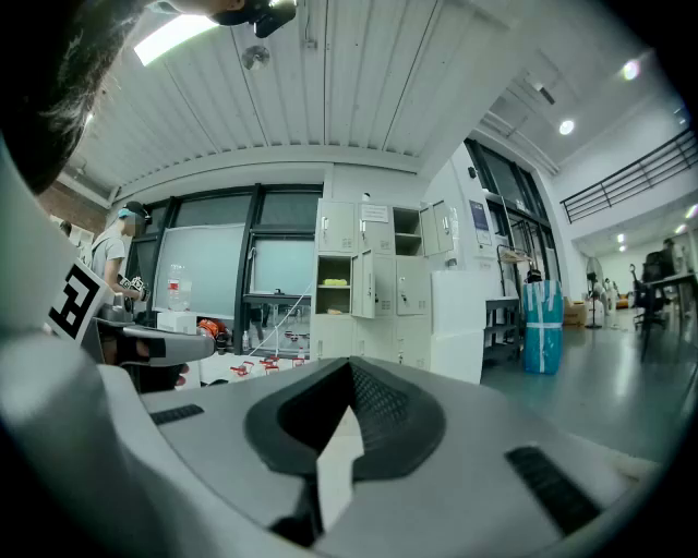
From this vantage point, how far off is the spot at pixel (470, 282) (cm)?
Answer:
118 cm
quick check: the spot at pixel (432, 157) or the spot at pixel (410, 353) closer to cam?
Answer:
the spot at pixel (410, 353)
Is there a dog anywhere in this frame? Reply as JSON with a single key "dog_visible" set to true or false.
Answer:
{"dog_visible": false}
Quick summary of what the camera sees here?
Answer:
A fisheye view past a gripper into a large workshop-like room with pale metal lockers, big windows, a person in a cap on the left and a blue wrapped bundle on the right.
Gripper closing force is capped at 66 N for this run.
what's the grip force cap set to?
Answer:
66 N
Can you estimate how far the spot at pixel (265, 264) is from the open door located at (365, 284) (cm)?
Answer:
141 cm
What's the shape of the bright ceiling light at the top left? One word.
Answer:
Rectangular
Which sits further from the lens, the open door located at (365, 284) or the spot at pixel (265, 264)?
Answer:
the spot at pixel (265, 264)
